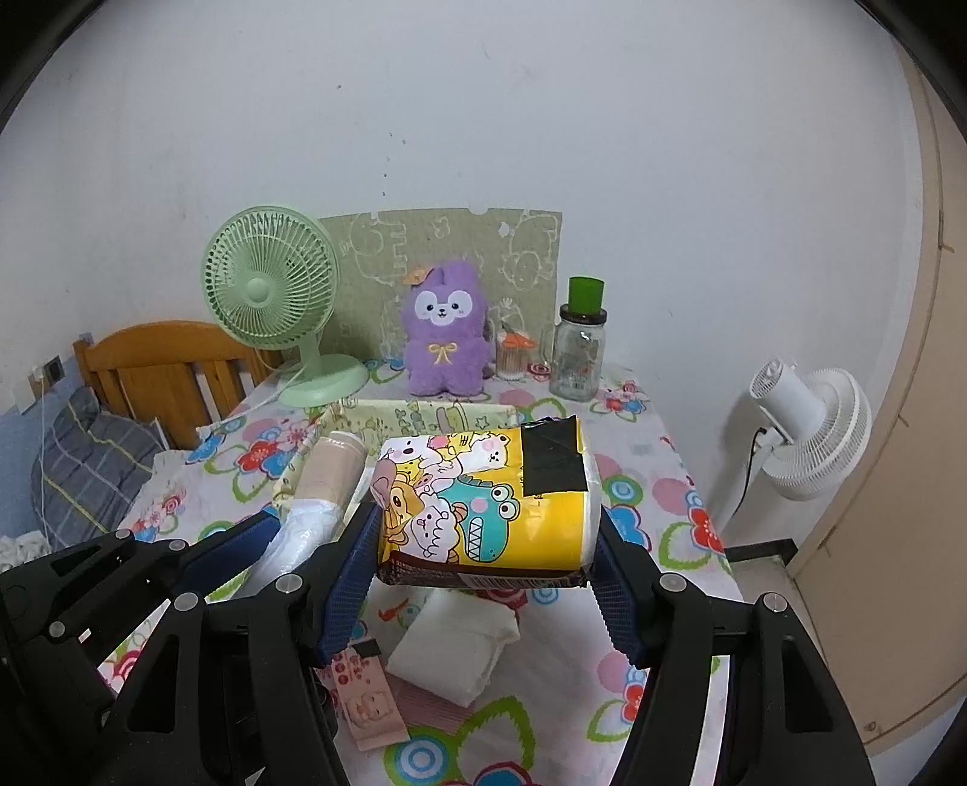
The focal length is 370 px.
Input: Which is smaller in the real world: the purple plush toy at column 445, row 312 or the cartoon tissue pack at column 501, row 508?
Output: cartoon tissue pack
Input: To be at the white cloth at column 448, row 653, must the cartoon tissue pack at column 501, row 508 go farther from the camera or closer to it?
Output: farther
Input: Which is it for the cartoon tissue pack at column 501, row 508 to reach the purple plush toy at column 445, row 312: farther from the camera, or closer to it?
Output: farther
